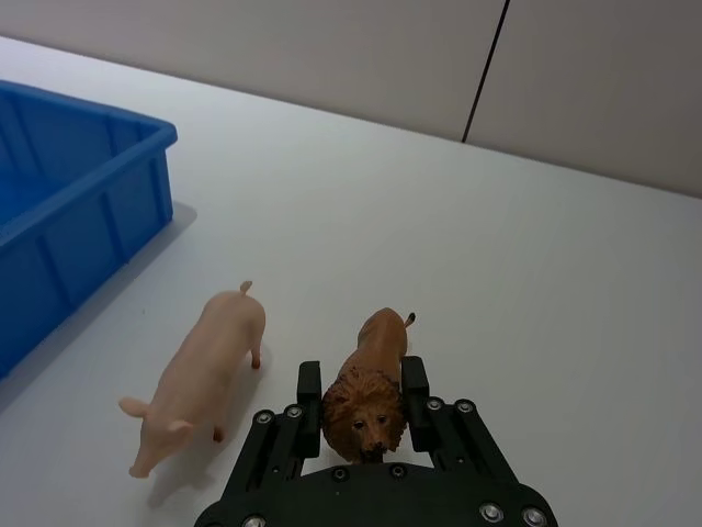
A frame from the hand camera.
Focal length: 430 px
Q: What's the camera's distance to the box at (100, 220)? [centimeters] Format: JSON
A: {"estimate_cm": 25.0}
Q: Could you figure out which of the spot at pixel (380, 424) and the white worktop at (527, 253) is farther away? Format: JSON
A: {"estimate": "white worktop at (527, 253)"}
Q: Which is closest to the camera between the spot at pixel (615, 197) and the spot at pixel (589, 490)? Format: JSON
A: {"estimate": "spot at pixel (589, 490)"}
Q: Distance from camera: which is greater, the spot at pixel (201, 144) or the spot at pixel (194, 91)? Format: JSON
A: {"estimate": "spot at pixel (194, 91)"}
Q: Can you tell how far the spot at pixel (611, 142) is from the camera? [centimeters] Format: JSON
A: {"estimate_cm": 48.4}
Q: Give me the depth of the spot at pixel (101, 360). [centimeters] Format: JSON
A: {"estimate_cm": 23.1}
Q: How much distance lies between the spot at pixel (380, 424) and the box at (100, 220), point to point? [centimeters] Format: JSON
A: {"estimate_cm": 20.2}
